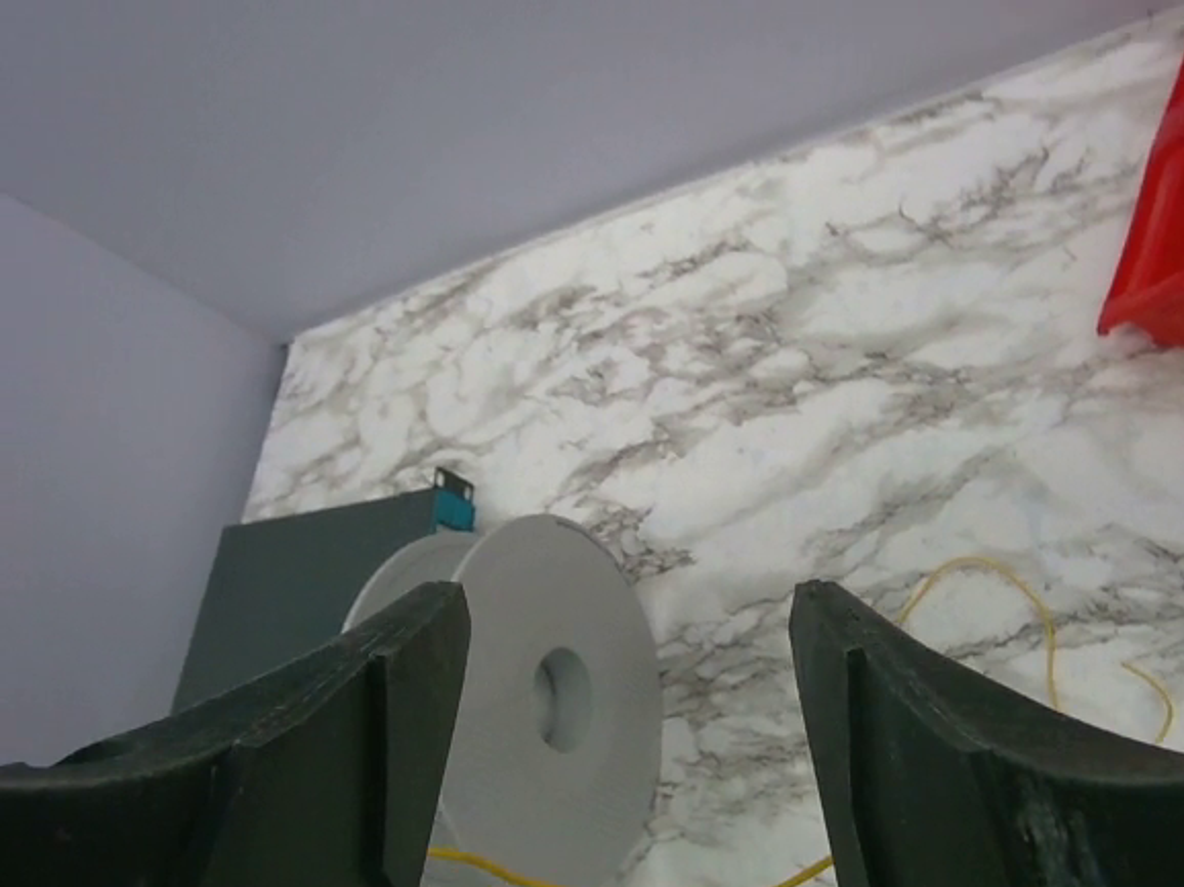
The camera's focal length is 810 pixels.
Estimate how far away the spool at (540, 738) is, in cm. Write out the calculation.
Real size ~ 20.7 cm
Endpoints: (462, 534), (597, 885)
Size in pixels = sqrt((597 - 462)**2 + (885 - 534)**2) = 376 px
Distance from the camera = focal length * real size / size in pixels = 810 * 20.7 / 376 = 44.6 cm
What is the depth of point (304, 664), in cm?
9.9
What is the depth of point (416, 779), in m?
0.117
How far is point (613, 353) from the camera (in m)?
0.650
